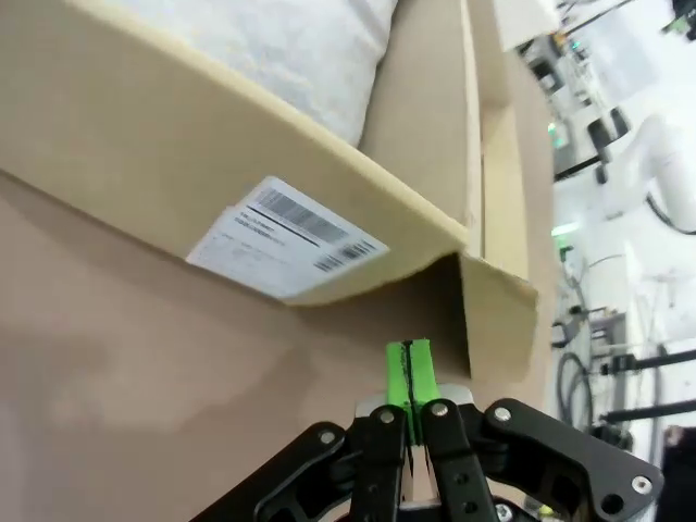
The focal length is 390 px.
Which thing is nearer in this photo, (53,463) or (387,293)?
(53,463)

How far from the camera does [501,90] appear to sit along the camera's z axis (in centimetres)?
40.2

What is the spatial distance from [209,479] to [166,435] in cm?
3.0

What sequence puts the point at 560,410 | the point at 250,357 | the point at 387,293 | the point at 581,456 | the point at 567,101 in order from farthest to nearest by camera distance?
the point at 567,101
the point at 560,410
the point at 387,293
the point at 250,357
the point at 581,456

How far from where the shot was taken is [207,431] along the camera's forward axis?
0.556 ft

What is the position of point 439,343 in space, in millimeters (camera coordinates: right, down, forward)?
(66, 57, 291)

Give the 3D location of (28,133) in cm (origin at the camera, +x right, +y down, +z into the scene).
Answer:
(-11.5, -4.8, 10.0)

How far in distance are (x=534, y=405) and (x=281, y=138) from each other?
0.388 metres

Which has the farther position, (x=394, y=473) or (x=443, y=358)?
(x=443, y=358)

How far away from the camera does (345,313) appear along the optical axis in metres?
0.240

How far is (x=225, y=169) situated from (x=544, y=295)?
434mm

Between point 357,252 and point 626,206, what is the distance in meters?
0.742

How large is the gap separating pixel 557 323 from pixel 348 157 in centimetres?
73.7

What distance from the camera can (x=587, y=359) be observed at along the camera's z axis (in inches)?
32.86

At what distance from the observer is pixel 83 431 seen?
132 mm

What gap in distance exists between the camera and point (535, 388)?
1.247 ft

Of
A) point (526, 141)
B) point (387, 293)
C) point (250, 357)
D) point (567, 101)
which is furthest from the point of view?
point (567, 101)

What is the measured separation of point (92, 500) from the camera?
124mm

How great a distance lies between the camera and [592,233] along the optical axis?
0.715m

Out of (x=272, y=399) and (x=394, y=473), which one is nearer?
(x=394, y=473)

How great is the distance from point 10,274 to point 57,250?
0.026 metres

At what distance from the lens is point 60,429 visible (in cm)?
12.6

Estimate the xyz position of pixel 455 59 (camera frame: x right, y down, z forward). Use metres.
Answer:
(0.054, -0.110, 0.184)
